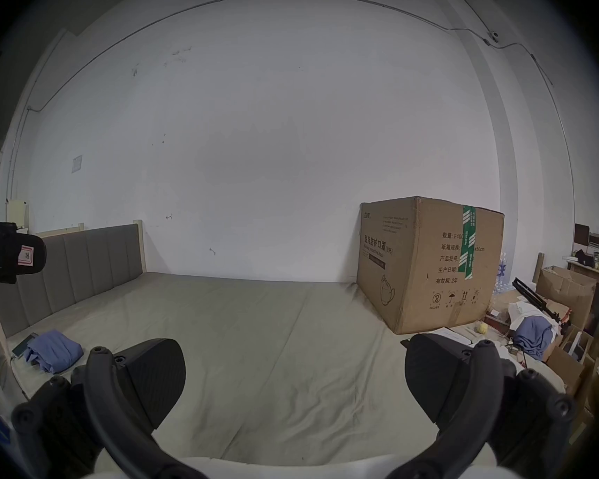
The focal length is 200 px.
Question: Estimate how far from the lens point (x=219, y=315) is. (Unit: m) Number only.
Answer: 0.714

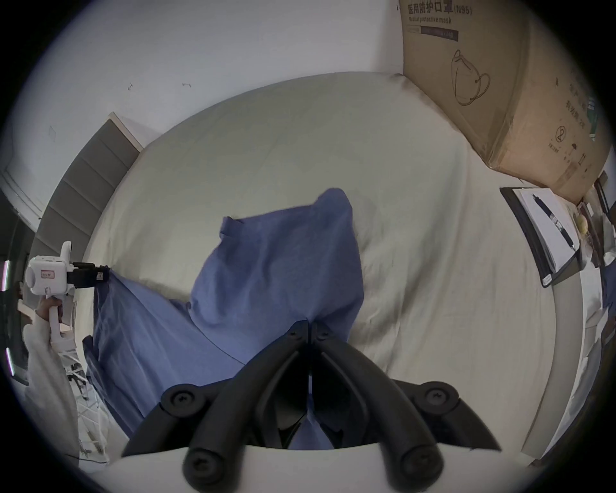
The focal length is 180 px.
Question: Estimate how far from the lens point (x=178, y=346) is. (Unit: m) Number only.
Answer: 0.166

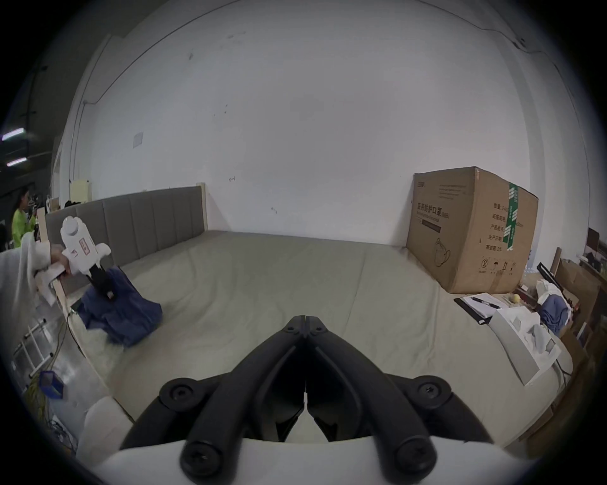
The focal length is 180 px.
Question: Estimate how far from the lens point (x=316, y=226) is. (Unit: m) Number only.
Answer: 1.191

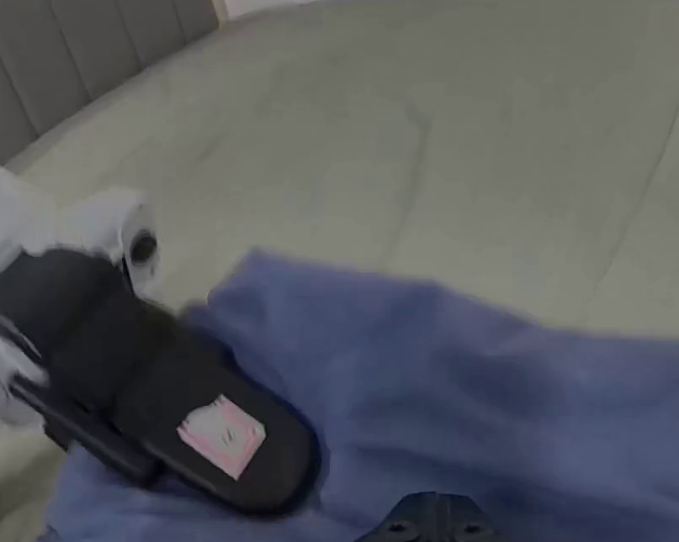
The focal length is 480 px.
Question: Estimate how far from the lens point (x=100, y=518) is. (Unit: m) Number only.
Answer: 0.152

